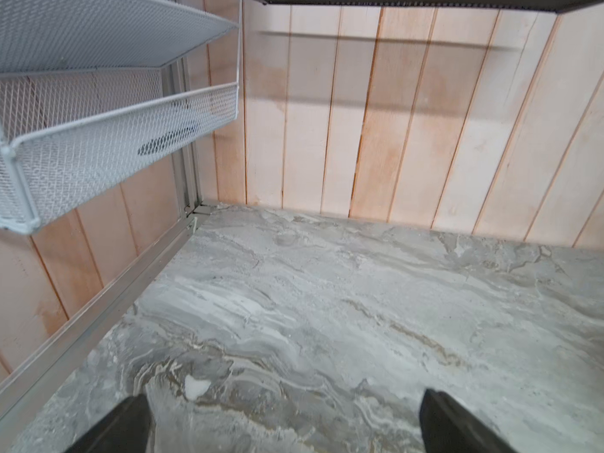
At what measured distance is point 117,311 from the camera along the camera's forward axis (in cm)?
27.2

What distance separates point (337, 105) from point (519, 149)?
262mm

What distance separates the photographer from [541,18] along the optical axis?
1.235ft

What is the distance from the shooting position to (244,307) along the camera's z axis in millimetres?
288

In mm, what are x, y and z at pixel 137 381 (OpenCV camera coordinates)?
(-128, 113, 213)

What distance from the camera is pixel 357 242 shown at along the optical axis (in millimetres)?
405

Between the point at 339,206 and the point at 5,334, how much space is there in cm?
43.4

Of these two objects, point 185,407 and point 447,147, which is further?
point 447,147

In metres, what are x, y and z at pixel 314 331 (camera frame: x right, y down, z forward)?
(0.011, 0.093, 0.270)

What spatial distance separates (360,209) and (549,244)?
11.75 inches

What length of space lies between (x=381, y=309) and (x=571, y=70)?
0.38 meters

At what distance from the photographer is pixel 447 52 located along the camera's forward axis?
396 mm

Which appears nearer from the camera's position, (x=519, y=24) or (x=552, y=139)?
(x=519, y=24)

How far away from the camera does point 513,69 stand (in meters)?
0.40

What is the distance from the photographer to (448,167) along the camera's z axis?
45.1cm

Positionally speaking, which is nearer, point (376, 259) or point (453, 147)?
point (376, 259)

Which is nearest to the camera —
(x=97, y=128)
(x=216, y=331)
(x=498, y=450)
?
(x=498, y=450)

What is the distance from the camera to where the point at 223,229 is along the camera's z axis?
409 millimetres

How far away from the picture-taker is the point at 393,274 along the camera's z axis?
0.35 m

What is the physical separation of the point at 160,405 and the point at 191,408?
0.87 inches

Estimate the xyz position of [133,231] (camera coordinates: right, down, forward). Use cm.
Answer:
(-24.5, 0.7, 40.6)

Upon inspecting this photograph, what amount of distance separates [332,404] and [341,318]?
0.274 ft

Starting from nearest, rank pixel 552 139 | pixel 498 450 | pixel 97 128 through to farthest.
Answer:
pixel 498 450, pixel 97 128, pixel 552 139
